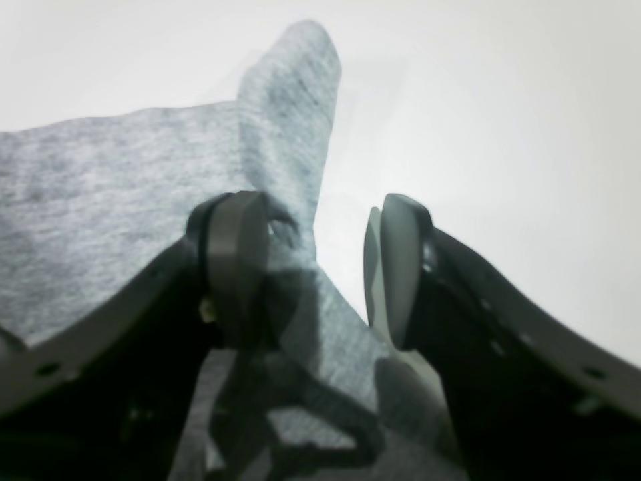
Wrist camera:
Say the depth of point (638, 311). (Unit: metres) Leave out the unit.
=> 0.118
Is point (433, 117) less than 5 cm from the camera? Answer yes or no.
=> No.
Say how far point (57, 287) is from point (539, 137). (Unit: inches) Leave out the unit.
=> 6.5
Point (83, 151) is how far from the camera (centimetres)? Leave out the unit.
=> 12.1
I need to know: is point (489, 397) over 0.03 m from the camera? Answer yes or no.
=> Yes.
